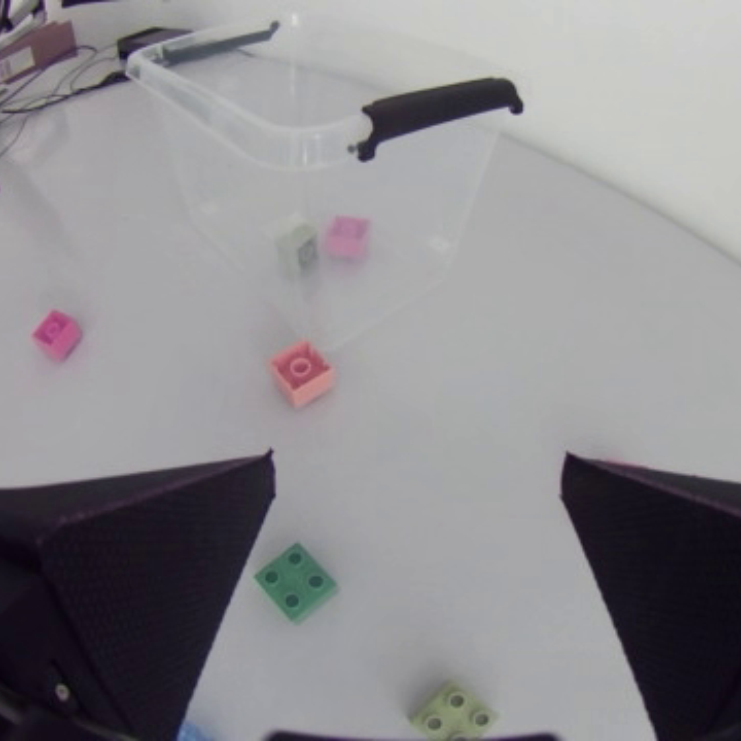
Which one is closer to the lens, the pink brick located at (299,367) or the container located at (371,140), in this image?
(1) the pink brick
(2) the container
2

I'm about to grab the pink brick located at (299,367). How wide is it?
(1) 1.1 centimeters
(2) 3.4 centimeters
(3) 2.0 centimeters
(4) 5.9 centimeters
2

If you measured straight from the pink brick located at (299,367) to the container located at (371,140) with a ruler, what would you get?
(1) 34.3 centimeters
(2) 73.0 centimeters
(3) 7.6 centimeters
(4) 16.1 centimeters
4

